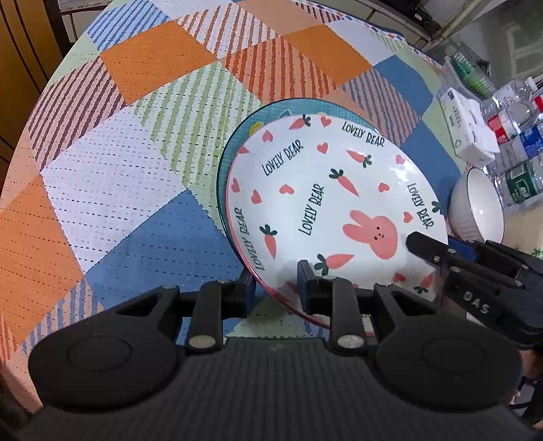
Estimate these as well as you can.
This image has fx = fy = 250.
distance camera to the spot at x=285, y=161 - 19.9 cm
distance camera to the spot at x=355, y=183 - 21.6 cm
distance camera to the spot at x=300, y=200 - 19.5 cm
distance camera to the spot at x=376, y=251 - 19.4 cm
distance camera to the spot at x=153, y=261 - 19.1 cm
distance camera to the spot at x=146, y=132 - 22.1 cm
